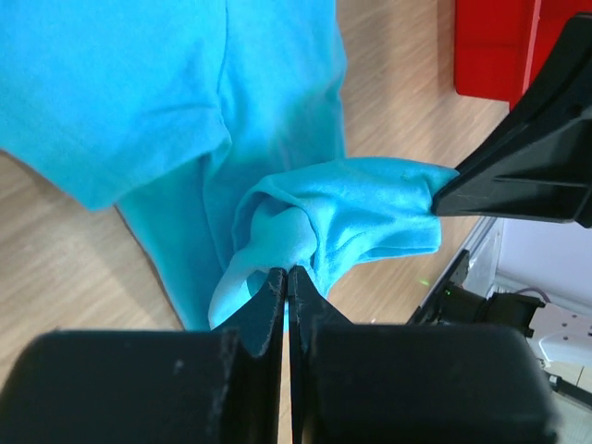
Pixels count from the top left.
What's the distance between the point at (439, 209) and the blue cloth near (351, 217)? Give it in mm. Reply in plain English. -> The point at (439, 209) and the blue cloth near (351, 217) are 55 mm apart.
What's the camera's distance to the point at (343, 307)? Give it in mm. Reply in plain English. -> The estimated depth of the point at (343, 307) from the camera is 380 mm.
